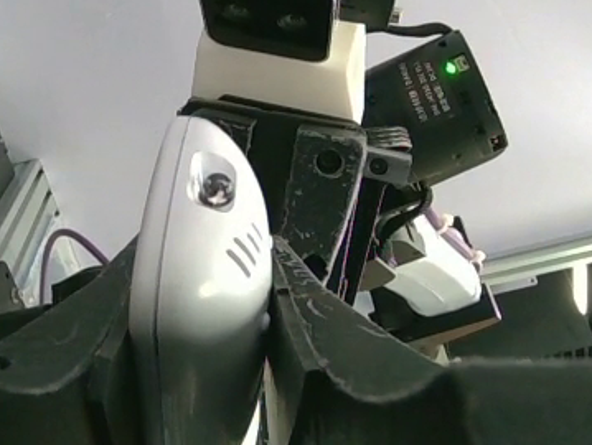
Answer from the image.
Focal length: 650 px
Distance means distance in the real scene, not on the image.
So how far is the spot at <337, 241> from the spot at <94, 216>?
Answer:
26 inches
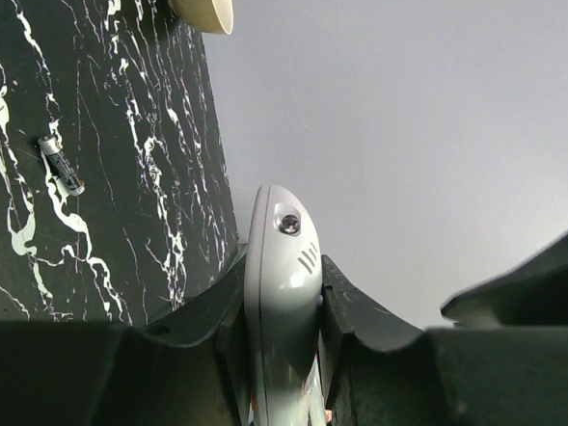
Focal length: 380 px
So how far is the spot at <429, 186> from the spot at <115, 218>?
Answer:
22 inches
